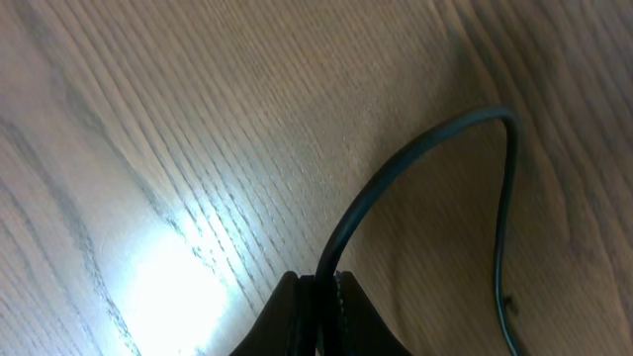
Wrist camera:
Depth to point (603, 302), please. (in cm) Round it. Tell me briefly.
19 centimeters from the camera.

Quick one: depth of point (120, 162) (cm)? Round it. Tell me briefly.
Roughly 18 centimeters.

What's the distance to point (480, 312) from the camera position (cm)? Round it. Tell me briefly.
Approximately 19 centimeters.

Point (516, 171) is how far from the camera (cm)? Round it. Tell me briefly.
About 18 centimeters.

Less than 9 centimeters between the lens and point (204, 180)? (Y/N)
N

